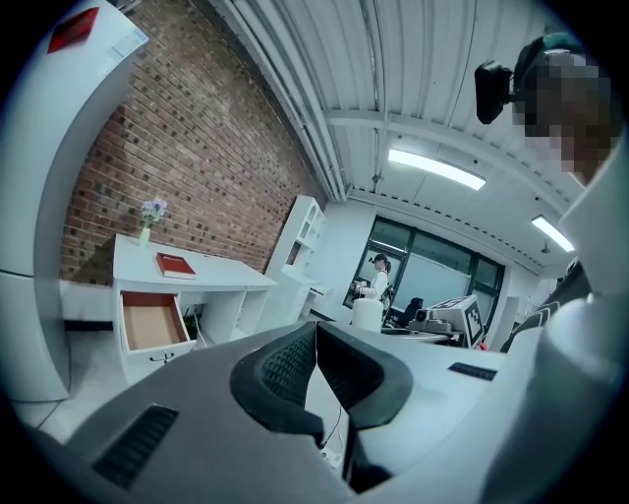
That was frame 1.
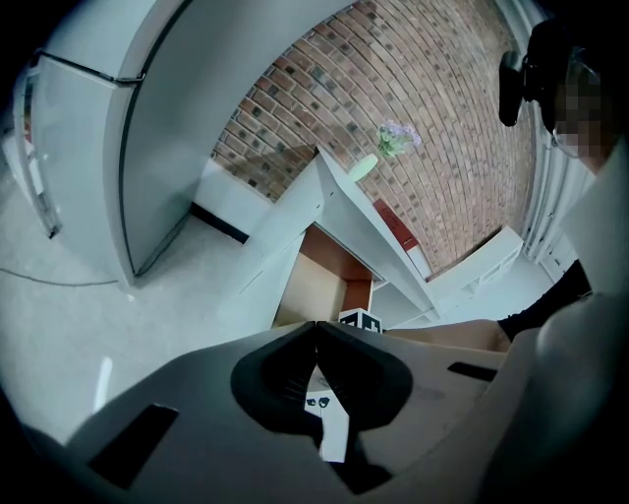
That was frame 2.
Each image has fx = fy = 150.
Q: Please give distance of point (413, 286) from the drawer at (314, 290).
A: 0.34 metres
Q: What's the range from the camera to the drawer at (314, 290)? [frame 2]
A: 0.42 metres
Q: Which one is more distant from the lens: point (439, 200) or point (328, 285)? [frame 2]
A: point (439, 200)
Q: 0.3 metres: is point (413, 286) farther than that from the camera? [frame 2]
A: yes
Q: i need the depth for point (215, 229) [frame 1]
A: 1.31 metres
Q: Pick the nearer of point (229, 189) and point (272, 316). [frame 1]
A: point (229, 189)
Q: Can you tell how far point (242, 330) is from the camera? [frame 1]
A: 1.55 metres
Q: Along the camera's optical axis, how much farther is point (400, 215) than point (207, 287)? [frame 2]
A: 0.29 metres
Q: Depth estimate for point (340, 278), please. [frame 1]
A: 3.10 metres
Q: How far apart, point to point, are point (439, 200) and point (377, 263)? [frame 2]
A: 0.98 metres
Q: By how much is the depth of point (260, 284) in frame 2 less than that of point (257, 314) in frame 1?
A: 1.23 metres
